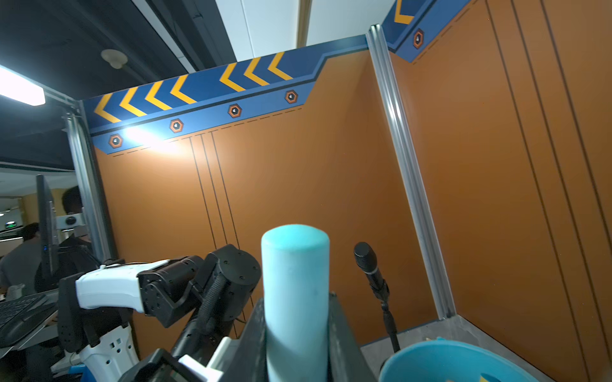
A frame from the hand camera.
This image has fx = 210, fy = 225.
Which is farther out, the surface at column 325, row 224 or the surface at column 63, row 350?
The surface at column 325, row 224
Order the surface at column 150, row 91 and the surface at column 487, row 313 by distance to the camera: which is closest?
The surface at column 487, row 313
Length of the straight line joining the surface at column 325, row 224 and the surface at column 161, row 130? I need it in centimeters. No need to be exact. Don't use digits.
Sixty-two centimetres
